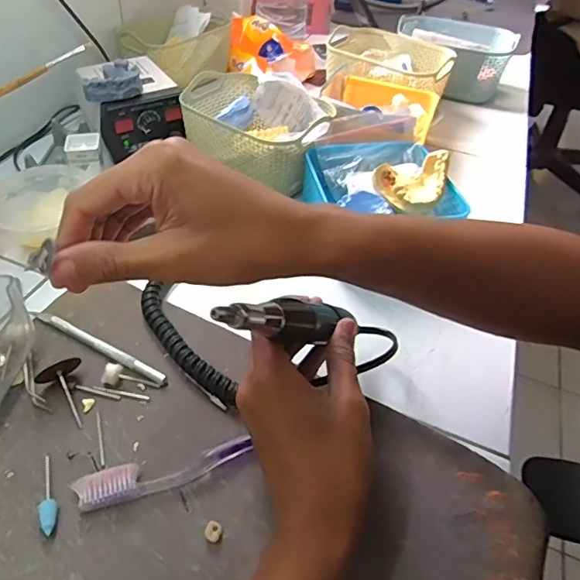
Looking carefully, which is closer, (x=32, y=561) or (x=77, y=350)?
(x=32, y=561)

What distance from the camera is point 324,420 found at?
0.985 ft

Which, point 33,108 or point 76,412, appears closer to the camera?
point 76,412

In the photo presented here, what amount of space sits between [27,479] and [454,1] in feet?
3.917

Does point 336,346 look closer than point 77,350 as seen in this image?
Yes

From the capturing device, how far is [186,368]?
15.20 inches

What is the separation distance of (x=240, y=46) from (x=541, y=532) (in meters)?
0.701

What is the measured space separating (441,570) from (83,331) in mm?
293

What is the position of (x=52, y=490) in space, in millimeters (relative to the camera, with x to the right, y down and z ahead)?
(-150, 123, 324)

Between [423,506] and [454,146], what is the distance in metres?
0.477

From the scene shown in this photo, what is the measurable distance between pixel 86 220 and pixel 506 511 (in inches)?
12.15

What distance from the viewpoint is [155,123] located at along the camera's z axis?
0.537 meters

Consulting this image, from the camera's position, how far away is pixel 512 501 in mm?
352

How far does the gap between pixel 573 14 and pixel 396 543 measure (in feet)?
5.941

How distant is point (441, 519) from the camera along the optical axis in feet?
1.119

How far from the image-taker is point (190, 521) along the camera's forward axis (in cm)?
32.3

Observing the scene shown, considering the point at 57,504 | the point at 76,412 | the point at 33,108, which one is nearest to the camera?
the point at 57,504

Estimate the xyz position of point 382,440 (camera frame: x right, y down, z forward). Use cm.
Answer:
(6.1, 9.8, 36.4)

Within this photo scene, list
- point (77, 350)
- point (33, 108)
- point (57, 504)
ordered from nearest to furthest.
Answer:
point (57, 504) < point (77, 350) < point (33, 108)

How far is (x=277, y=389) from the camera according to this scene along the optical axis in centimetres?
30.0

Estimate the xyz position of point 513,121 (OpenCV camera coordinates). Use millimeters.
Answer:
(314, -243, 707)

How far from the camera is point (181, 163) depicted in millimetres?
227

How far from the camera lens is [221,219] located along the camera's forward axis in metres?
0.231
